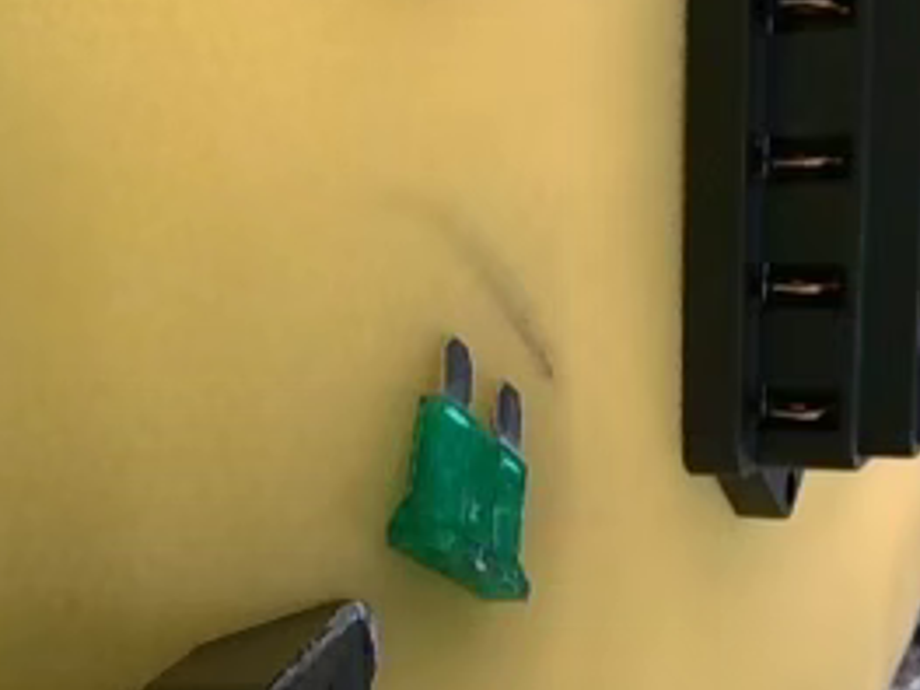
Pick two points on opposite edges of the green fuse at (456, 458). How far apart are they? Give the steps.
Real size ≈ 2.1 cm
Opposite edges: (453, 337), (460, 582)
Size in the image = √((460 − 453)² + (582 − 337)²) = 245 px
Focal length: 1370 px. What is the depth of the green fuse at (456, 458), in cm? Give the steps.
Depth = focal length × real size / size in the image = 1370 × 2.1 / 245 = 11.7 cm
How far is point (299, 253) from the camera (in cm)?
9.8
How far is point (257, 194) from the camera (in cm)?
9.3
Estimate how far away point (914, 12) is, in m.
0.161
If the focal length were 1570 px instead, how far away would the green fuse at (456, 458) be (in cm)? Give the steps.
Depth = focal length × real size / size in the image = 1570 × 2.1 / 245 = 13.5 cm
